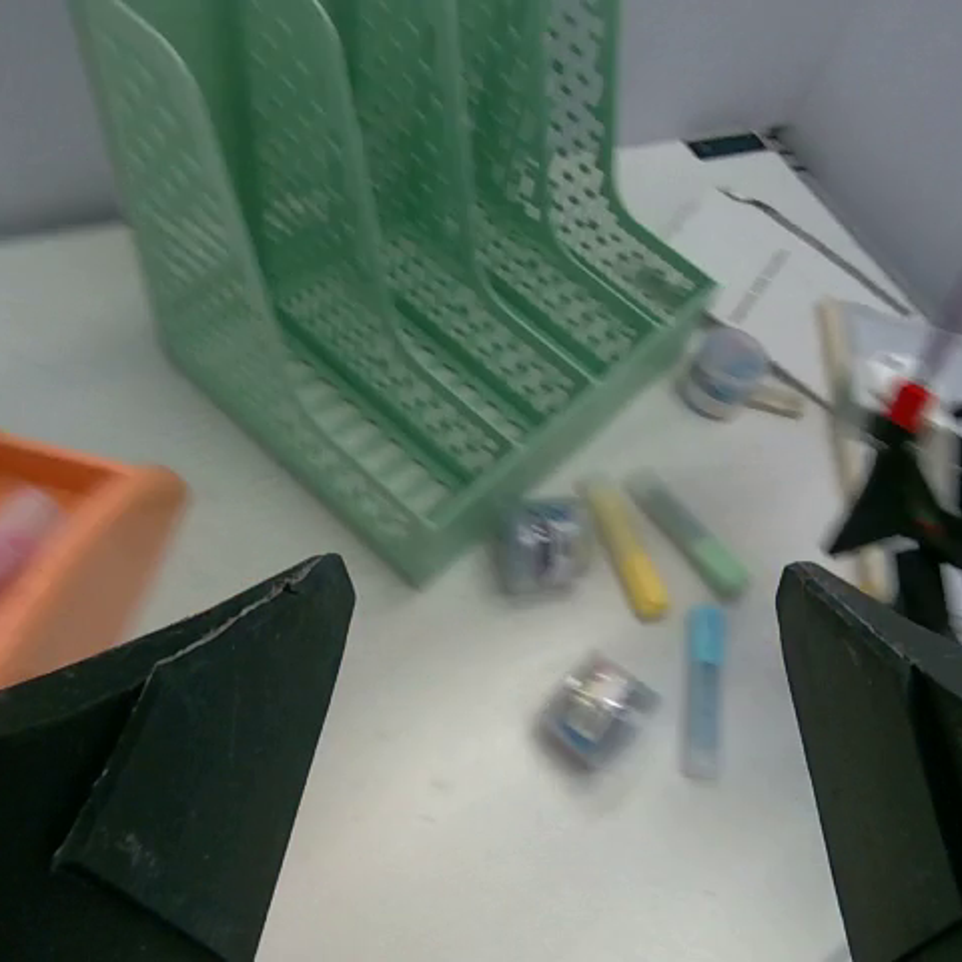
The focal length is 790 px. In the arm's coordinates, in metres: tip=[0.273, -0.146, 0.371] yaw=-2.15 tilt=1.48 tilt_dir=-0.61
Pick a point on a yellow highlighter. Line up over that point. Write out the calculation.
Yellow highlighter: pixel (646, 590)
Where the gripper would land: (398, 860)
Offset right in the picture ≈ 0.144 m
Offset up in the picture ≈ 0.177 m
Picture right, in the arm's axes = (cos(yaw), sin(yaw)) = (cos(-2.15), sin(-2.15)) = (-0.547, -0.837)
Picture up, in the arm's axes = (-sin(yaw), cos(yaw)) = (0.837, -0.547)
Move = offset right × picture right + offset up × picture up = 0.144 × (-0.547, -0.837) + 0.177 × (0.837, -0.547) = (0.069, -0.217) m
Target = tip + move = (0.273, -0.146) + (0.069, -0.217) = (0.342, -0.363) m
Length of the move = √(0.069² + (-0.217)²) = 0.228 m
Already lined up (within 0.02 m)? 0.228 ≥ 0.02, so no
